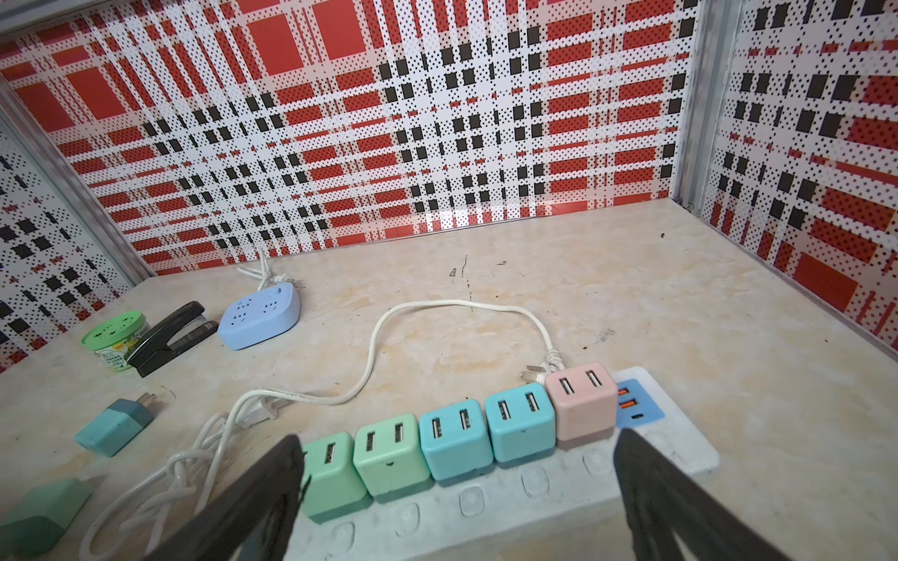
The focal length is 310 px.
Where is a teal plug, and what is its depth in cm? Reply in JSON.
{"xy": [117, 425], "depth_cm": 32.3}
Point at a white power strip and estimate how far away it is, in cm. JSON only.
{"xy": [556, 493], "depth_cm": 19.3}
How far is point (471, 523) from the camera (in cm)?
18.9
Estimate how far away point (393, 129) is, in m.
0.59
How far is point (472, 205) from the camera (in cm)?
66.2
